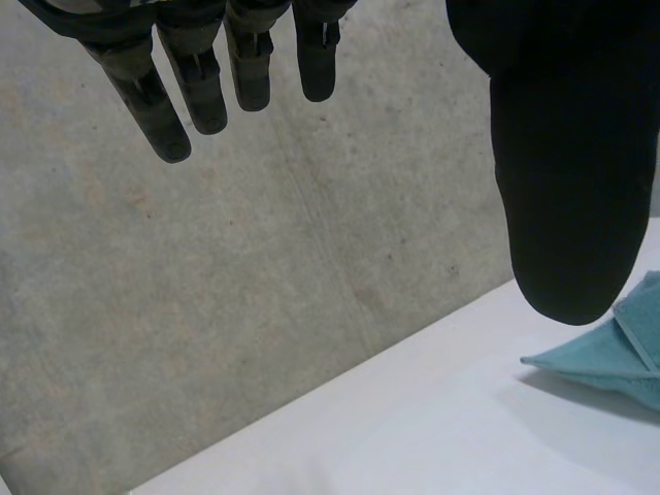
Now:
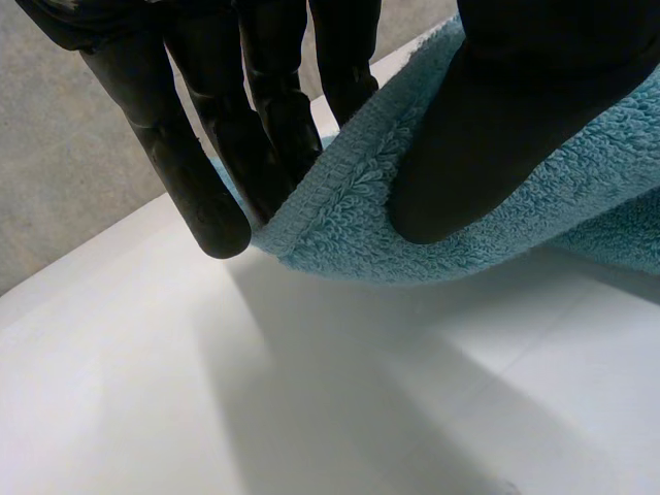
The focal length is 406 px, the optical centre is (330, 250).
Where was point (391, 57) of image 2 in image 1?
[437, 327]
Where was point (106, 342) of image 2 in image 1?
out of view
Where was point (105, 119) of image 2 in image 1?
[191, 376]
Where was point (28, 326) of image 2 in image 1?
out of view
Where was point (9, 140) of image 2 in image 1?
[116, 393]
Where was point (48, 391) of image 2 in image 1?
out of view
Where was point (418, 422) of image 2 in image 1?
out of view
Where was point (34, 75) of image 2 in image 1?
[148, 345]
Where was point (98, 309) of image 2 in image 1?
out of view
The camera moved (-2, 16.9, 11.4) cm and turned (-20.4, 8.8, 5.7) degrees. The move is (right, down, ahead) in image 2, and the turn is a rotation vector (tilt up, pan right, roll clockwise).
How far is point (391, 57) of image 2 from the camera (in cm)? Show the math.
Same point in image 1: (437, 327)
Lens distortion: small
Corrected for the turn = (437, 327) rotated by (20.4, -8.8, -5.7) degrees = (372, 173)
Parallax in y = 173 - 57 = 116 px
Pixels from centre = 173 - 250 = -77 px
Depth = (focal length * move down - pixels from centre * move ahead) / parallax = (406 * 16.9 - (-77) * 11.4) / 116 = (6861.4 - (-877.8)) / 116 = 7739.2 / 116 = 66.7 cm
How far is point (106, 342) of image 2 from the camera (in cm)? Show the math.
Same point in image 1: out of view, so can't triangulate
Depth by eye: about 29.7 cm
